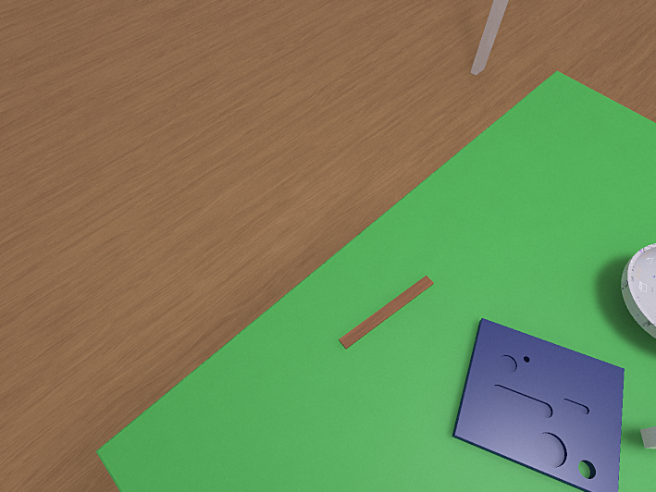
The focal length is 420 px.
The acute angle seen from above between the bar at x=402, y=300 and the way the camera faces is 54 deg.
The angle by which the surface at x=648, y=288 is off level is 0 deg.
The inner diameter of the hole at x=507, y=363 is 0.7 inches.
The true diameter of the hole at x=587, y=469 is 0.6 inches.
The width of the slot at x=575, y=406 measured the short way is 0.3 inches.
